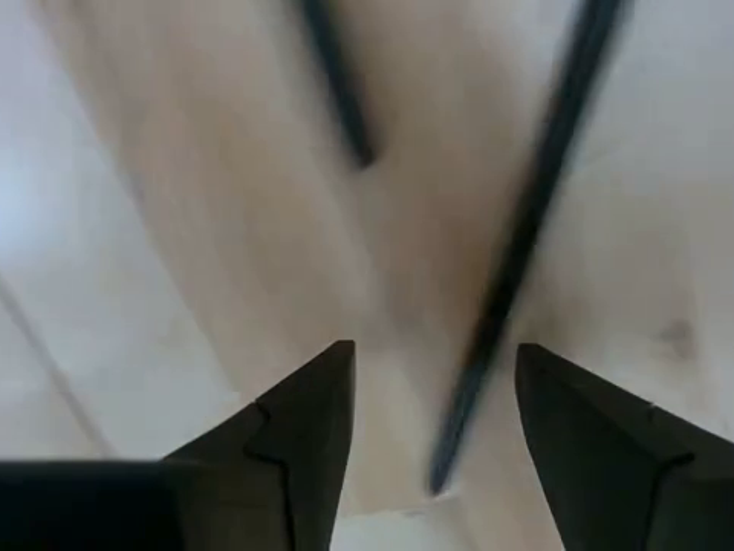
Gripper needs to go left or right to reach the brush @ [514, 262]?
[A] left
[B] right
B
